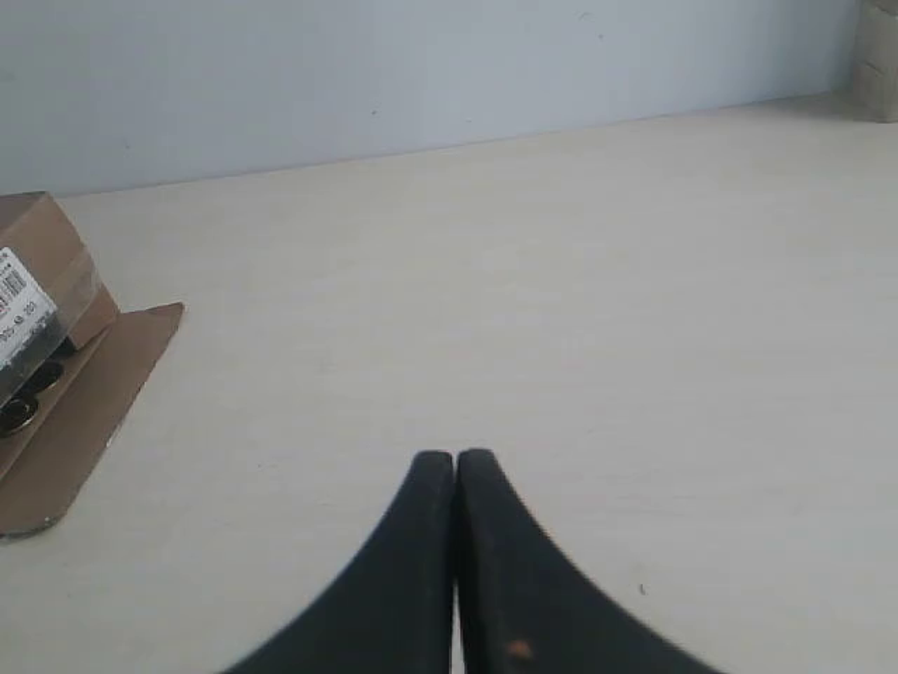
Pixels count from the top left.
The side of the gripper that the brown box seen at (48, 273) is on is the left.
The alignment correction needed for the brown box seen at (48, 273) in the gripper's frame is 234 millimetres to the left and 53 millimetres down.
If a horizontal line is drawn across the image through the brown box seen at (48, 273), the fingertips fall below it.
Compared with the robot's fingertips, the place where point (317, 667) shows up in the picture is lower.
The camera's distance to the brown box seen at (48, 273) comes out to 412 millimetres.
